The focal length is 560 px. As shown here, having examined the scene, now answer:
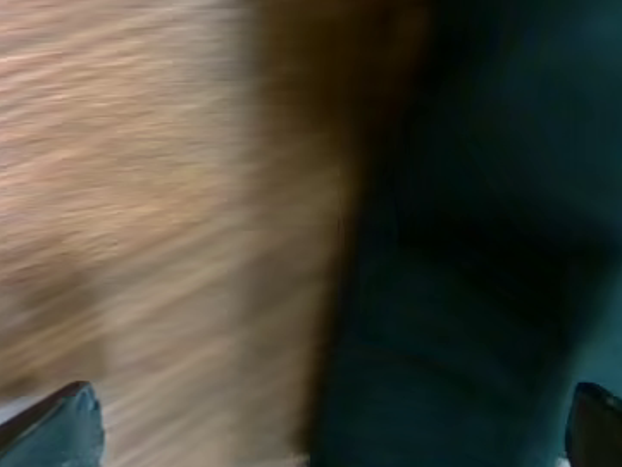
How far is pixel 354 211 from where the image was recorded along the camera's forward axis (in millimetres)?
122

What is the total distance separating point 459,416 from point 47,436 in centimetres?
7.8

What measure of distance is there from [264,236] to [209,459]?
0.052m

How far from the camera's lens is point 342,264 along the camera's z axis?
0.125 meters

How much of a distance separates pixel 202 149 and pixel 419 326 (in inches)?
2.32

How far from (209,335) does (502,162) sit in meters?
0.068

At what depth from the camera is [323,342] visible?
13.0 centimetres

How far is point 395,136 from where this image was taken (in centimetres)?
12.0

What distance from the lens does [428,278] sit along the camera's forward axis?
0.393 ft

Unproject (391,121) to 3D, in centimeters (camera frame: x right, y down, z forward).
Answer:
(1.8, -2.4, 11.9)

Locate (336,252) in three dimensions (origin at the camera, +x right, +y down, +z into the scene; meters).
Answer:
(0.006, 0.004, 0.123)

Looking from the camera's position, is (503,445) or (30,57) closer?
(30,57)

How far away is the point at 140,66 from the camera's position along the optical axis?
0.092 m

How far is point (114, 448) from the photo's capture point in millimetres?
113

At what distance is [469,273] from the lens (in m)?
0.117

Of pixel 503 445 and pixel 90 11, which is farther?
pixel 503 445

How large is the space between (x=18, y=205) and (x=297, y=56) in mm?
54

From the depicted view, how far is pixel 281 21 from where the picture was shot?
10.1 centimetres

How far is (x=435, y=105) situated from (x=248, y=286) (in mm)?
53

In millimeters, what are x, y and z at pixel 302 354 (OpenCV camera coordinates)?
(-2, 27, 128)

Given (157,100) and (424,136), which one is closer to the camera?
(157,100)
